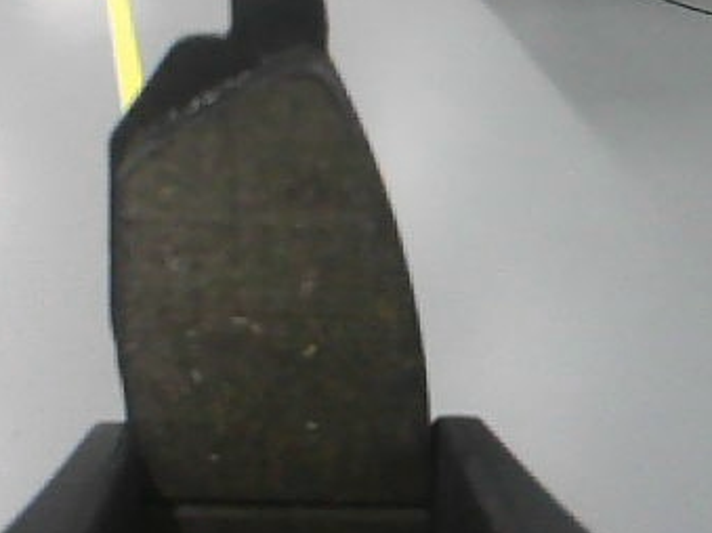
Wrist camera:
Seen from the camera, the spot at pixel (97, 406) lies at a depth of 1.476 meters.
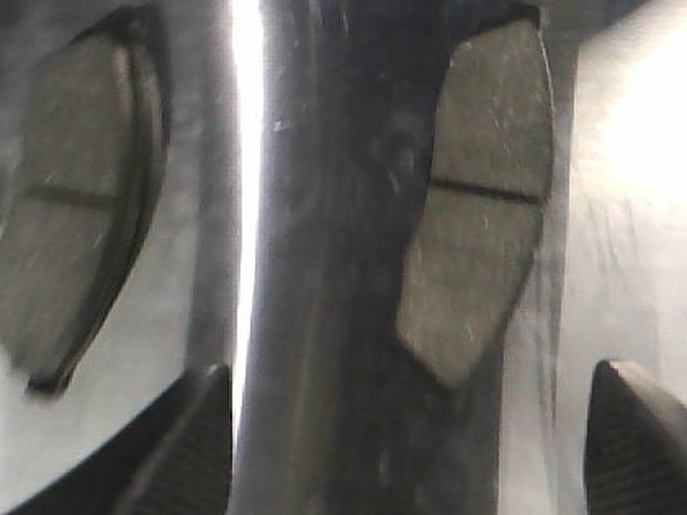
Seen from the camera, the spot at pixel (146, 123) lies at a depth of 0.244 meters.
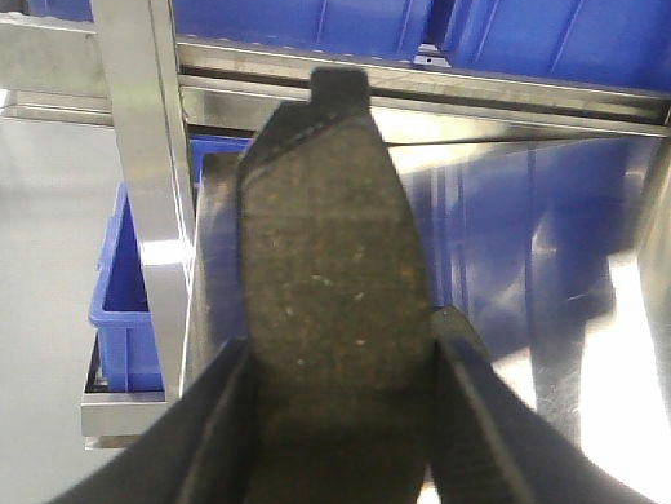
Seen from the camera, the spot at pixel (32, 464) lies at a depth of 1.268 meters.
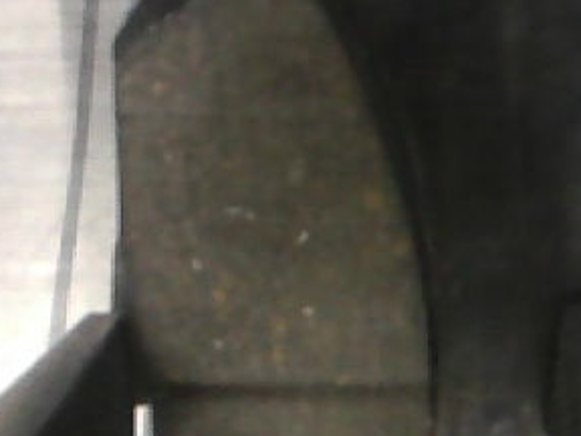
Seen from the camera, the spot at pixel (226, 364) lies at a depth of 0.116 meters.
